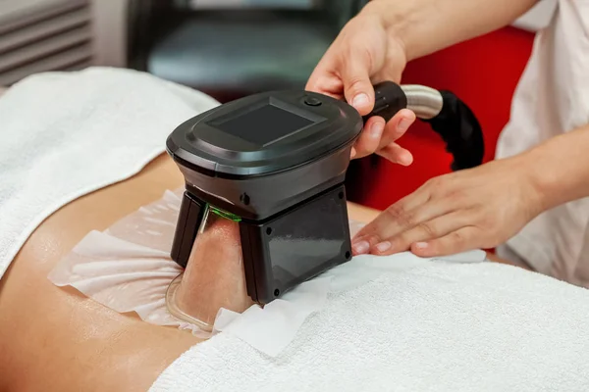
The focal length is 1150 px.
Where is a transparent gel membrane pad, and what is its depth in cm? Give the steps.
Pixel: (160, 280)
Edges: (66, 257), (316, 298)
Size in the image = √((316 - 66)² + (298 - 257)²) = 253 px
Actual size ≈ 23.4 cm
Distance = focal length × actual size / size in the image = 1150 × 23.4 / 253 = 106.4 cm
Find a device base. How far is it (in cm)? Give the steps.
Pixel: (295, 245)
Edges: (246, 281), (347, 207)
Size in the image = √((347 - 246)² + (281 - 207)²) = 125 px
Actual size ≈ 10.8 cm
Distance = focal length × actual size / size in the image = 1150 × 10.8 / 125 = 99.4 cm
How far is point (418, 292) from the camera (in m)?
1.043
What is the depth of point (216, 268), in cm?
100.5
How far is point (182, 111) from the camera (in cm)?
130.1
